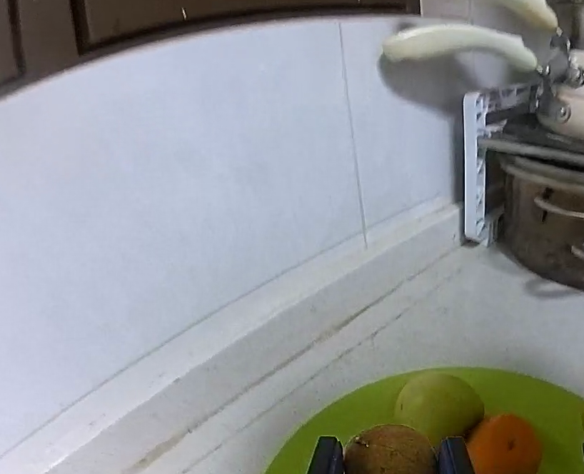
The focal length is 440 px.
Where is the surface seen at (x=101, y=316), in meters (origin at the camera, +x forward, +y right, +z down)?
(0.256, -0.122, 0.043)

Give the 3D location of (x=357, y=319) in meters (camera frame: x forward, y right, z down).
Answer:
(0.371, 0.056, 0.071)

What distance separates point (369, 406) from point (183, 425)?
0.135 meters

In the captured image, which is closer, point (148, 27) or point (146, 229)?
point (146, 229)

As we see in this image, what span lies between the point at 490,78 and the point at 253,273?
0.347m

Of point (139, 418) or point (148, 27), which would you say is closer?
point (139, 418)

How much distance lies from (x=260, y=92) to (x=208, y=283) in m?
0.135

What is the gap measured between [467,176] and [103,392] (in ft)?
1.211

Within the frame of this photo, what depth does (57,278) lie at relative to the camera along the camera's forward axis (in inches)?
9.24

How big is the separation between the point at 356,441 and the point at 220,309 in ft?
0.694

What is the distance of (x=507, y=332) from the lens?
1.026 ft

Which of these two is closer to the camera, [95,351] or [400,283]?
[95,351]

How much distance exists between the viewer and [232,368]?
308 mm

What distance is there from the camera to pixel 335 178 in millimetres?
353

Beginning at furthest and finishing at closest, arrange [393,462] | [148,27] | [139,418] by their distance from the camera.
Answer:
1. [148,27]
2. [139,418]
3. [393,462]

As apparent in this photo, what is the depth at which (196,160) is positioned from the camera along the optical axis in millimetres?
278

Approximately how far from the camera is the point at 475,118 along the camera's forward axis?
1.243 ft

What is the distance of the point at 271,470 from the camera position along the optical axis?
22.0cm

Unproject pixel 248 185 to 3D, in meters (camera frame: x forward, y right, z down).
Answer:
(0.307, -0.031, -0.036)

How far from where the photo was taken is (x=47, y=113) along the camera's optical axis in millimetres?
213

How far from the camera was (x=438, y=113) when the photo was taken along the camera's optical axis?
40.9 cm

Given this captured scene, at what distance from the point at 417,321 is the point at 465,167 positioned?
0.544 feet

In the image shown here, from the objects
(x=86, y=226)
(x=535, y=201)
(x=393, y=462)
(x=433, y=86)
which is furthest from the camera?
(x=433, y=86)
